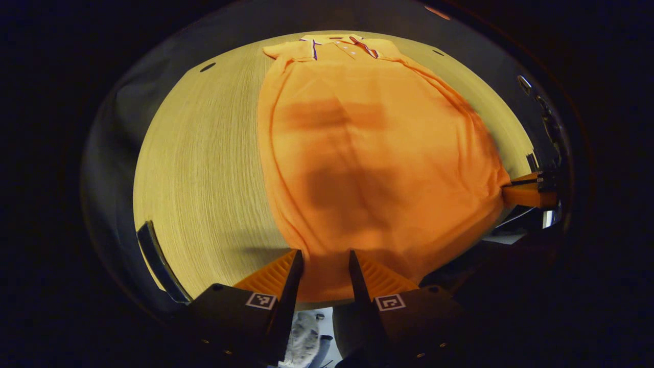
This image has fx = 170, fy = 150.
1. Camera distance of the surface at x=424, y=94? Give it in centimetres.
Maybe 18 cm.
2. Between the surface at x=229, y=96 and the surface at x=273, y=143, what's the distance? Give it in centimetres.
~16 cm
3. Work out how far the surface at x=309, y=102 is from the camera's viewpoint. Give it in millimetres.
That's 180 mm.
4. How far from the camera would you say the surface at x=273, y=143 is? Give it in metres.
I'd estimate 0.17 m.
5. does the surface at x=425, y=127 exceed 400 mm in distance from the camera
No.
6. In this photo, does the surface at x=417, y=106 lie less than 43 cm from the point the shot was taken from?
Yes.
